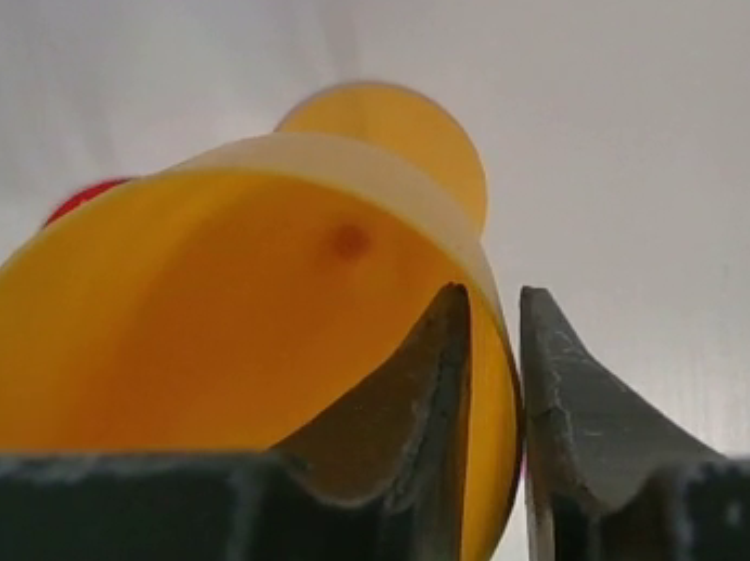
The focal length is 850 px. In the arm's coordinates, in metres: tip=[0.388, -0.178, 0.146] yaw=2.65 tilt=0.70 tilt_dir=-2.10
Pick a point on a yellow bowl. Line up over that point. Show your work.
Yellow bowl: at (207, 304)
Spot straight below the gripper: (486, 188)
Error right in the image ≈ -0.061 m
Error up in the image ≈ -0.008 m
Image right, in the arm's axes = (cos(yaw), sin(yaw)) = (cos(2.65), sin(2.65)) = (-0.882, 0.472)
Image up, in the arm's axes = (-sin(yaw), cos(yaw)) = (-0.472, -0.882)
Move = error right × image right + error up × image up = -0.061 × (-0.882, 0.472) + (-0.008) × (-0.472, -0.882) = (0.058, -0.022) m
New position = tip + move = (0.388, -0.178) + (0.058, -0.022) = (0.446, -0.200) m
Distance to move = √(0.058² + (-0.022)²) = 0.062 m
Lined up before moving (within 0.02 m)? 0.062 ≥ 0.02, so no
